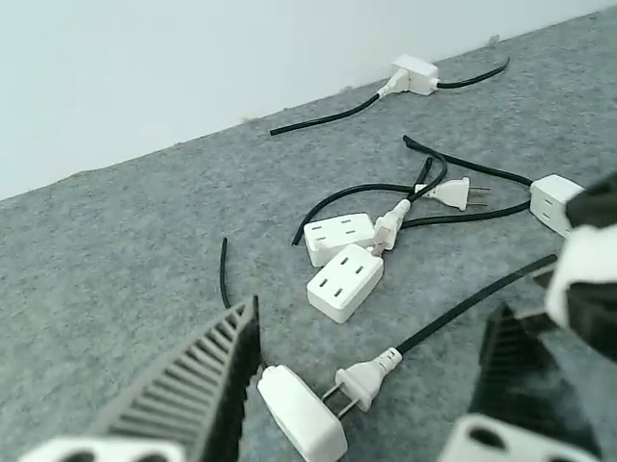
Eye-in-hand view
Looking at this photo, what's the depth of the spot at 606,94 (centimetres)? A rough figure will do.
Roughly 41cm
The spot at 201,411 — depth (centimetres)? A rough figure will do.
Roughly 8cm
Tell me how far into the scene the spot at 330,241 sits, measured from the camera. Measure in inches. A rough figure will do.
Roughly 12in
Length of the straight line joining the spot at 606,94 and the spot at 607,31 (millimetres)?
Roughly 157mm
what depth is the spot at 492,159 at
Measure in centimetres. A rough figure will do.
Roughly 37cm
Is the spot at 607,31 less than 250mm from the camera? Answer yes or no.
No
